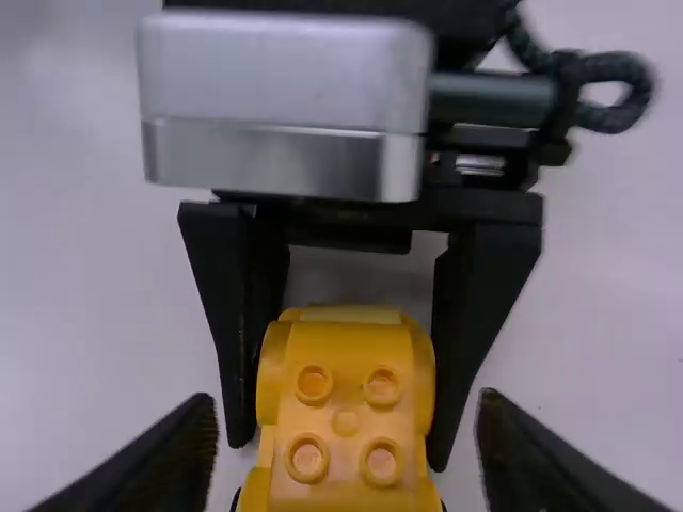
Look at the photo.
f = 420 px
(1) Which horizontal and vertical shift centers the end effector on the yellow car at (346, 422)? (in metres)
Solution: Right 0.000m and down 0.001m.
